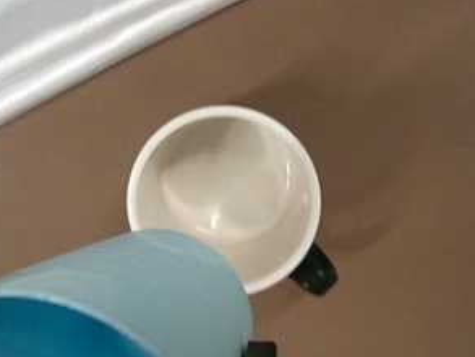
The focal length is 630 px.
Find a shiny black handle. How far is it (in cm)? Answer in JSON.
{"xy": [315, 273], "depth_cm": 34.7}
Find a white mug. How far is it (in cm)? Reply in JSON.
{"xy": [226, 176], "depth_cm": 38.6}
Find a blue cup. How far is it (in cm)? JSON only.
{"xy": [124, 325], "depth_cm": 11.1}
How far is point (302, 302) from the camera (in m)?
0.401
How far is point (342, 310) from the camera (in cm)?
40.2
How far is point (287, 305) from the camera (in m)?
0.400
